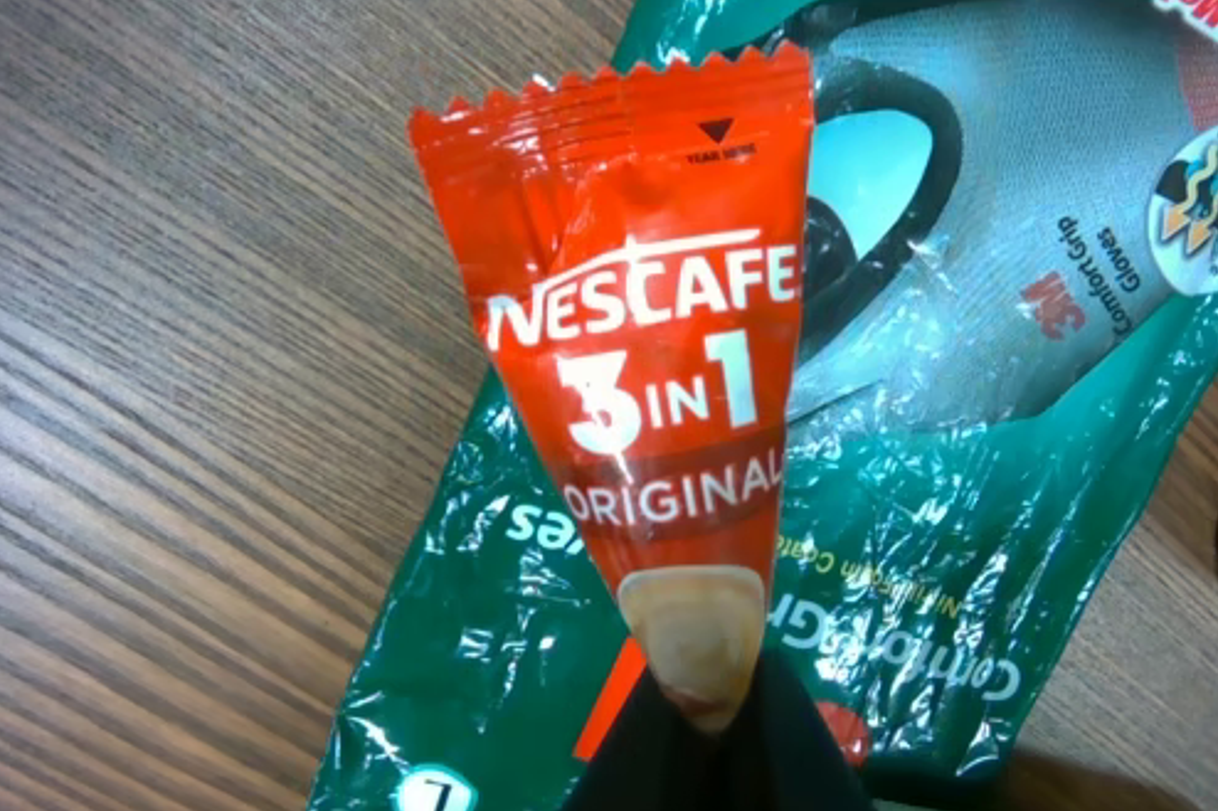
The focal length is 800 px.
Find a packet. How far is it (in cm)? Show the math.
Pixel: (617, 181)
Edge pixels: (603, 72), (739, 704)
Span in the image = √((739 − 603)² + (704 − 72)²) = 646 px
True span ≈ 6.0 cm
Depth = focal length × true span ÷ span in the image = 800 × 6.0 ÷ 646 = 7.4 cm
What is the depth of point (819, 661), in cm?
15.9
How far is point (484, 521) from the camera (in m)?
0.14
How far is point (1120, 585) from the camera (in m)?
0.18
